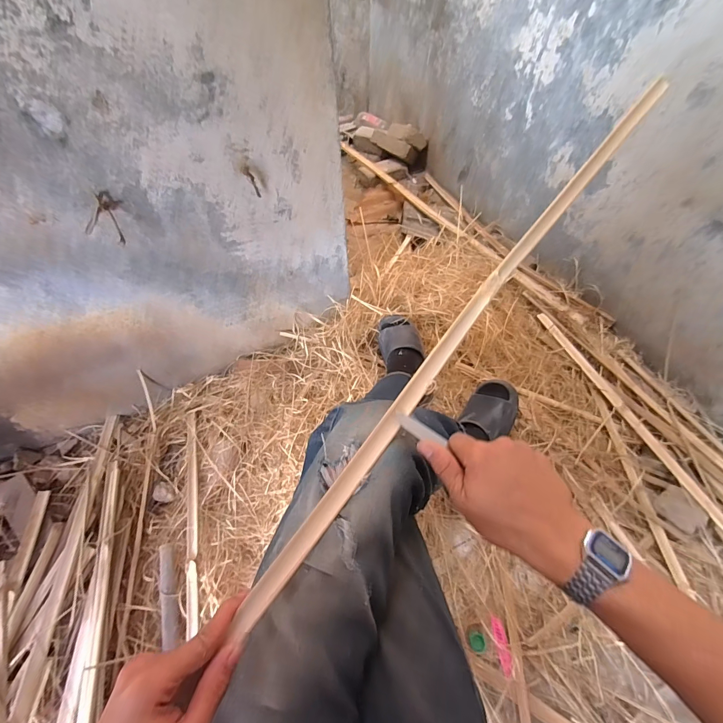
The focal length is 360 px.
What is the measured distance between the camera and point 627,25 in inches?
31.55

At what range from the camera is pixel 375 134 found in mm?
1631

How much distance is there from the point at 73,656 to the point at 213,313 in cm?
73.4

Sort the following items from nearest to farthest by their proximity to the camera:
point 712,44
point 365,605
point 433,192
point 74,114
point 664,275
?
point 365,605 < point 74,114 < point 712,44 < point 664,275 < point 433,192

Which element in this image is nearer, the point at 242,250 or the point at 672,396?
the point at 242,250

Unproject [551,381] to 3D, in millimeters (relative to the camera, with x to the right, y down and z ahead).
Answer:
(517, 55, 970)

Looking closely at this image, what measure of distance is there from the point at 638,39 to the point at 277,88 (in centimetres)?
82.7

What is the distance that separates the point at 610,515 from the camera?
767 millimetres

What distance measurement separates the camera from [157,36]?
48.5 cm

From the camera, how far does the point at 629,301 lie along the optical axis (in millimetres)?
1004

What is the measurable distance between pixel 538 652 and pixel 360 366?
703 millimetres

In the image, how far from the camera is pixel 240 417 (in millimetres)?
936

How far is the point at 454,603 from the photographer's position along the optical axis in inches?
28.43

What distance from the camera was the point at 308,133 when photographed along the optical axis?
0.66m

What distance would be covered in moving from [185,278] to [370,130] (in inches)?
51.56

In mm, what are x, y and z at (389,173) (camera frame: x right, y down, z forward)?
(123, -835, 1583)

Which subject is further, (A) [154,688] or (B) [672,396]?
(B) [672,396]

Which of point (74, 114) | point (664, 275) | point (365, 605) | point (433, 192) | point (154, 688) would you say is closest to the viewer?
point (154, 688)

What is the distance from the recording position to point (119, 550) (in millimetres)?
774

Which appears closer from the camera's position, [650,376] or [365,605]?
[365,605]

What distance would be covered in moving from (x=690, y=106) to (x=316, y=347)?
990mm

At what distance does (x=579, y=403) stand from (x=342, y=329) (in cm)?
65.3

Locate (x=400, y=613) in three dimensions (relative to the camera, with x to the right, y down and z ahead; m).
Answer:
(0.041, 0.265, 0.375)
